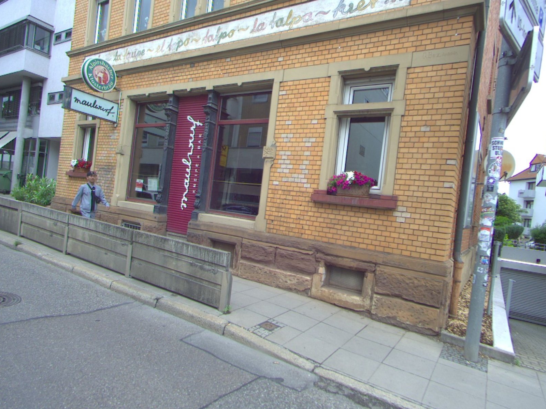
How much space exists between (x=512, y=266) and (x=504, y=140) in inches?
595

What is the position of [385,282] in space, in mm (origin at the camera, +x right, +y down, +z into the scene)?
(1689, 1123, 4937)

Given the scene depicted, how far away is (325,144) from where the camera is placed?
5735mm

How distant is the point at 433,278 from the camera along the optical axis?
4.58m

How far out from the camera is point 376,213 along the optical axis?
5.18 m

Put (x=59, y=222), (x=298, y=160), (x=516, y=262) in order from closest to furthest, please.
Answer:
(x=298, y=160) → (x=59, y=222) → (x=516, y=262)

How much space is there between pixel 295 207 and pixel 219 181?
239 centimetres

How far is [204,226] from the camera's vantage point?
23.4ft

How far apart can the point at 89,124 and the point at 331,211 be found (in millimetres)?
8020

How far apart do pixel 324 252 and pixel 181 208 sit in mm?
3895

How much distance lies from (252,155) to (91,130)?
521 cm

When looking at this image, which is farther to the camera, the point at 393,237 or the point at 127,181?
the point at 127,181

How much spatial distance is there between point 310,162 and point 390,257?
6.71 feet

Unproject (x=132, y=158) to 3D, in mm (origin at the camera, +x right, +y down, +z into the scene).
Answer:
(-3729, -1166, 9170)

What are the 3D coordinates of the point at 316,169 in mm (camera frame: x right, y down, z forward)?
(754, -583, 5837)

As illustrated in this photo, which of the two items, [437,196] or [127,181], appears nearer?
[437,196]

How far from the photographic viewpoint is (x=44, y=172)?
22.0m

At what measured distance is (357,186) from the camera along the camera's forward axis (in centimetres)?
527

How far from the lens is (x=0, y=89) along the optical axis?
82.2 feet

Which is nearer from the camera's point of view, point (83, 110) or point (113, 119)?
point (83, 110)

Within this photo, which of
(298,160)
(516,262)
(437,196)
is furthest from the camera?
(516,262)

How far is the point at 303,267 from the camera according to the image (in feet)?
18.8

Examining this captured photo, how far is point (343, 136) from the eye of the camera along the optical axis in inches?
231
